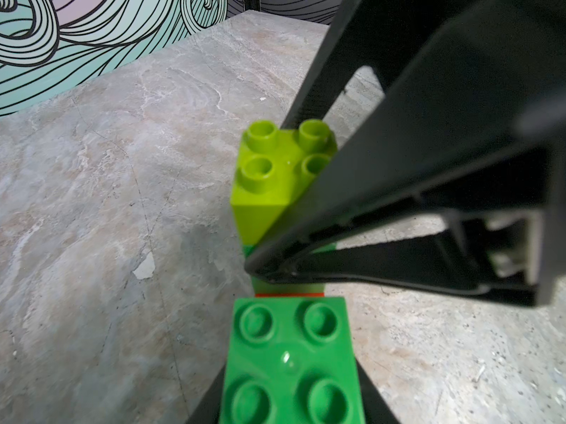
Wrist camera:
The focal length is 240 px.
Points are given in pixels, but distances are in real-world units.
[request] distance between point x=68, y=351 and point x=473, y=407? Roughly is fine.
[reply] 24 cm
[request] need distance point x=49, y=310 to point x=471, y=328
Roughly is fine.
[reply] 28 cm
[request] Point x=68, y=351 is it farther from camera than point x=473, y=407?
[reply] yes
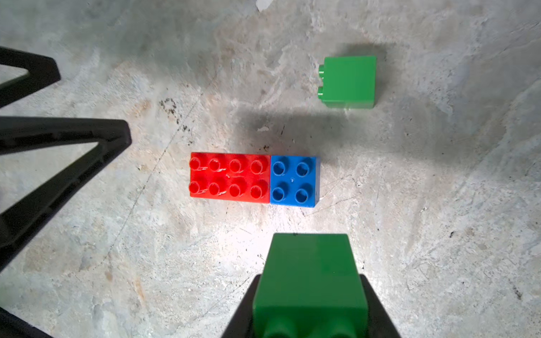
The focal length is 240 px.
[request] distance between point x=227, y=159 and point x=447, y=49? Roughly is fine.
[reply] 19 cm
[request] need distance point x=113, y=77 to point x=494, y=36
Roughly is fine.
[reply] 37 cm
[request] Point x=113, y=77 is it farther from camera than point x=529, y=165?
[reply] yes
